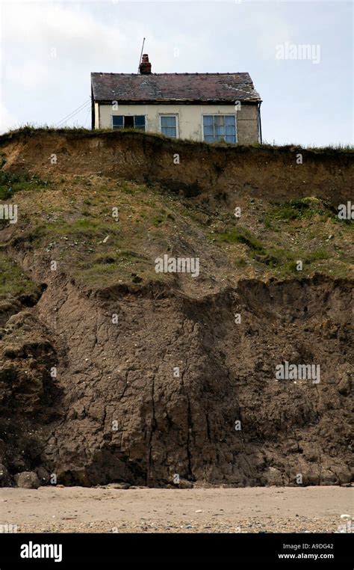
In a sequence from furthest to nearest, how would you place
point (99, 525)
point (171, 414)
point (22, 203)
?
1. point (22, 203)
2. point (171, 414)
3. point (99, 525)

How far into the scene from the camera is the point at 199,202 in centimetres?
3338

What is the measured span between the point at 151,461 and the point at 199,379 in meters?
2.50

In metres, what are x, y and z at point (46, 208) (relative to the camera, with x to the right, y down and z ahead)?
(-3.81, -2.24, 31.00)

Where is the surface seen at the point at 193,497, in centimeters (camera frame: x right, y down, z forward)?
(36, 460, 2298)

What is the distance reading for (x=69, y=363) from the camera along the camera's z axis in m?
26.2

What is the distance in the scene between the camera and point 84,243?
2945cm

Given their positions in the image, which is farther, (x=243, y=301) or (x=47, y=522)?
(x=243, y=301)

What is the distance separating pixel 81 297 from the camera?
27422 mm

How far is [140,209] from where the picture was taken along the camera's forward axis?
3134 cm

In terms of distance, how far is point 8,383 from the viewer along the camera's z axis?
25109mm

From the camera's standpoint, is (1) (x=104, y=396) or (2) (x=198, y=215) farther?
(2) (x=198, y=215)

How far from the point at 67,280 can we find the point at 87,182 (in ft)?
17.3

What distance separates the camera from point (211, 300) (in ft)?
92.6

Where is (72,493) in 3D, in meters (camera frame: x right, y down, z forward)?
(-2.25, 4.49, 22.94)

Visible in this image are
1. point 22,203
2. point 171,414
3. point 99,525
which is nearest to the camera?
point 99,525

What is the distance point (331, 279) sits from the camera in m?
29.7

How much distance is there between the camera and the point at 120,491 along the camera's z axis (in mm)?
23141

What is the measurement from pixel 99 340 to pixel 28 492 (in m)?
5.00

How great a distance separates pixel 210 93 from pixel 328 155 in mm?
4905

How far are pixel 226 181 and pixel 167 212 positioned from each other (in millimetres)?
3456

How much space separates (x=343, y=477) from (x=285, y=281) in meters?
6.58
